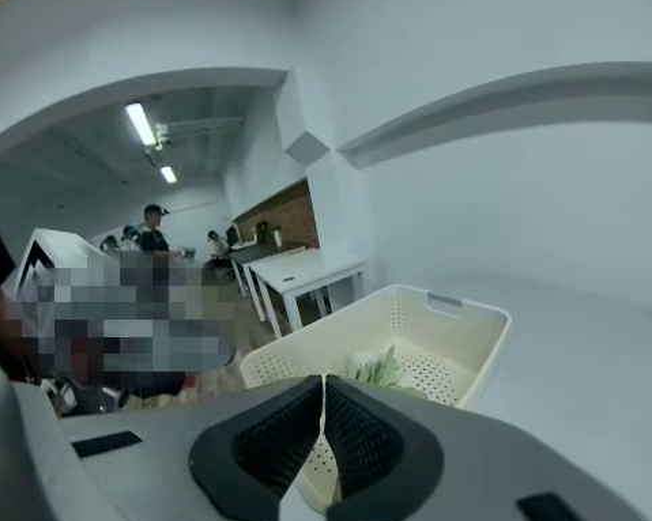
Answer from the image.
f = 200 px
The surface at (285, 449) vs the surface at (391, 226): is the first one nearer the camera?
[A] No
[B] Yes
B

What is the distance between the surface at (338, 221) and the surface at (395, 144), measured point to point?
[A] 0.61 metres
[B] 1.30 metres
[C] 1.90 metres
[D] 0.89 metres
A

Tell me how far into the scene the surface at (227, 221) sits, measured from the camera.
[A] 4.90 metres
[B] 10.32 metres
A

Taking depth into account, what's the distance between the surface at (289, 153) and the surface at (230, 203)?
[A] 1.88 metres
[B] 7.67 metres
[C] 3.80 metres
C

In this photo, does the surface at (338, 221) lie less than 1.8 metres from the point the shot was taken from?
[A] No
[B] Yes
B

I'd like to know which is nearer the camera: the surface at (289, 153) or the surface at (230, 203).
[A] the surface at (230, 203)
[B] the surface at (289, 153)
B

Distance from the surface at (285, 449) to the surface at (227, 221)?
[A] 2.57 metres
[B] 5.54 metres
B

quick q: the surface at (395, 144) under 2 metres from the cam?
[A] No
[B] Yes
B

